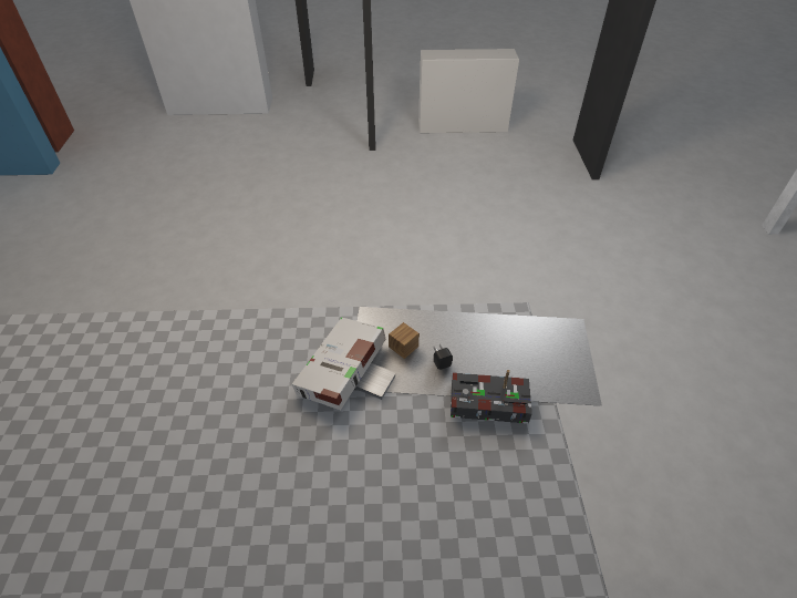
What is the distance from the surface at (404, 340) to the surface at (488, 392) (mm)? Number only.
182
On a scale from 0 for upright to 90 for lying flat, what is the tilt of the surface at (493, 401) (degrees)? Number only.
90
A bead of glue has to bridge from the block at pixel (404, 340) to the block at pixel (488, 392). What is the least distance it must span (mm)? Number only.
100
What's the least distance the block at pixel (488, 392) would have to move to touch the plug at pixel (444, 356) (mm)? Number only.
32
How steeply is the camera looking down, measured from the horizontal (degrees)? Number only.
47
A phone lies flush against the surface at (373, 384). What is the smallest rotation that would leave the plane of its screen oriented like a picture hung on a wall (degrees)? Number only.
90
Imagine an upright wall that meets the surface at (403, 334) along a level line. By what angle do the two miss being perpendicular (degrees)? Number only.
1
